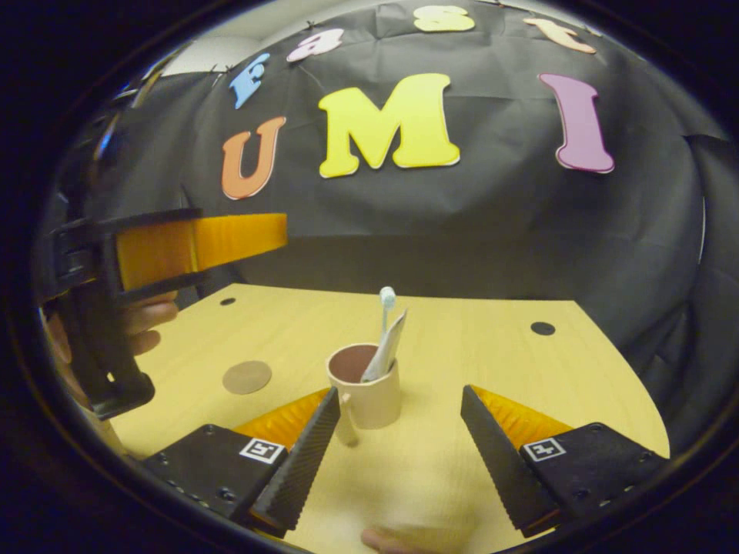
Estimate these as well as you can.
| the spot at (359,355) or the spot at (568,309) nearer camera | spot at (359,355) |
| distance the spot at (442,340) to the spot at (340,168) (meters) | 0.517 |
| the spot at (289,217) or the spot at (442,340) nearer camera | spot at (442,340) |
| deeper object, the spot at (557,430) vs the spot at (340,168) | spot at (340,168) |
| camera-to-spot at (350,198) distance (meters) | 0.587 |
| dist the spot at (359,355) to the spot at (350,198) (meters) | 0.449 |
